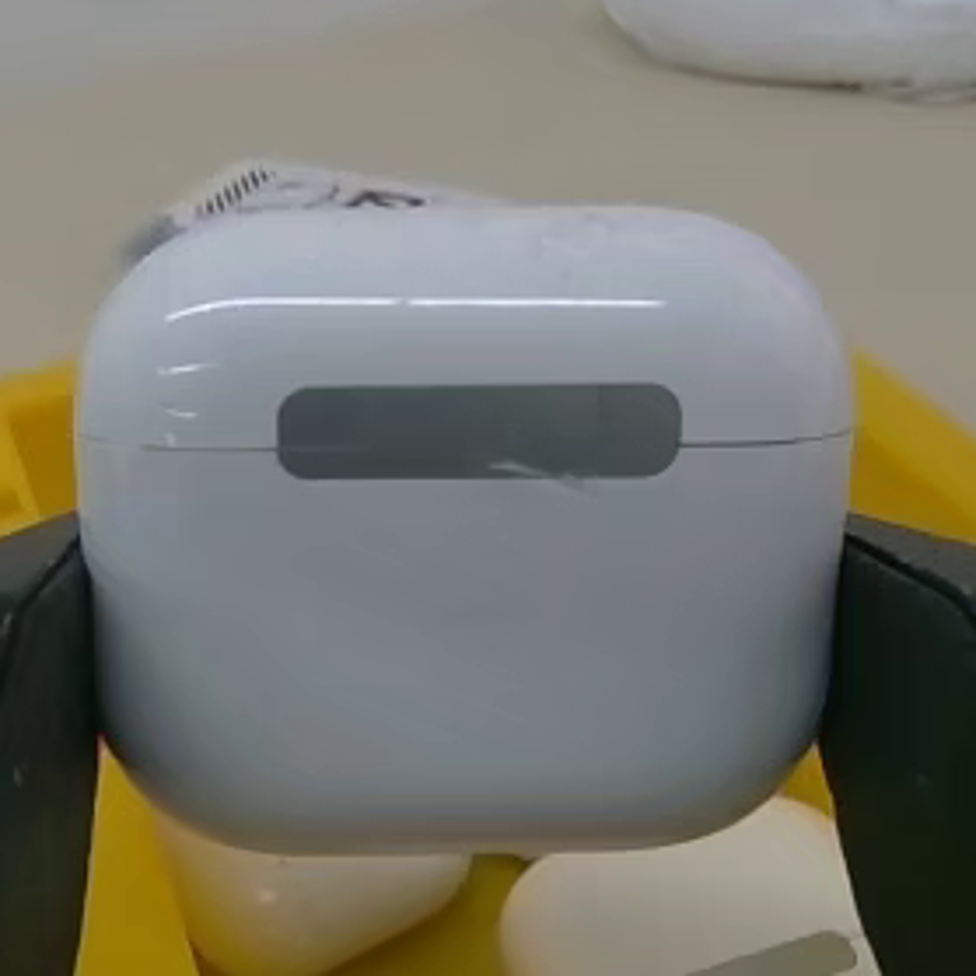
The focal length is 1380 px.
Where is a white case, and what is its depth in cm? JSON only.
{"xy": [463, 498], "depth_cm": 8.4}
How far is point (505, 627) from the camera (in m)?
0.086
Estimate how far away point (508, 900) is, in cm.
16.7
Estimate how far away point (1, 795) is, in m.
0.070
